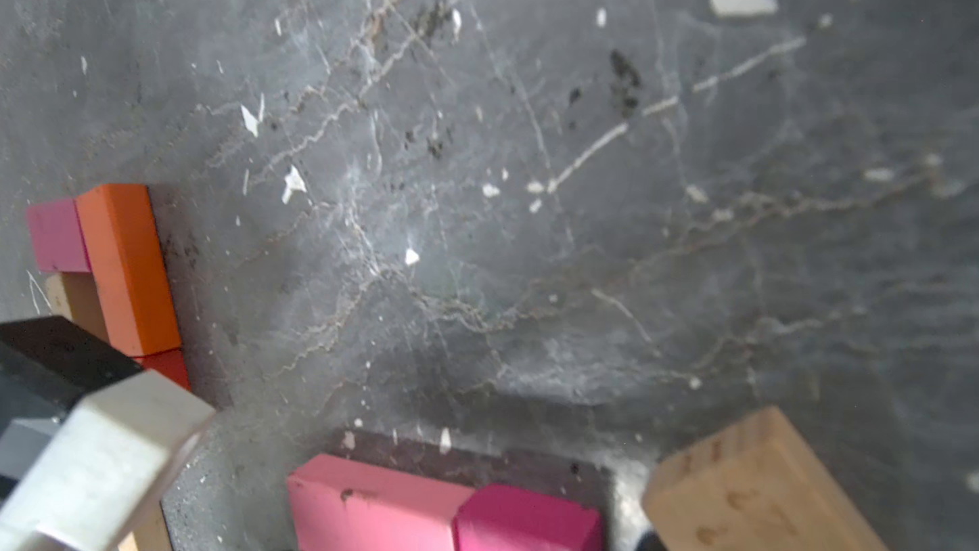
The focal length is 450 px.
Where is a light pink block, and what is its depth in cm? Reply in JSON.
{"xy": [373, 516], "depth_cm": 11.6}
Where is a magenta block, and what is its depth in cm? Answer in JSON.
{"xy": [53, 218], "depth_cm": 19.3}
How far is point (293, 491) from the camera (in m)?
0.133
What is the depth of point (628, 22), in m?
0.078
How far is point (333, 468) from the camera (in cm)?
13.4
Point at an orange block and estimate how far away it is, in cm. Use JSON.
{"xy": [116, 215], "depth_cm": 16.5}
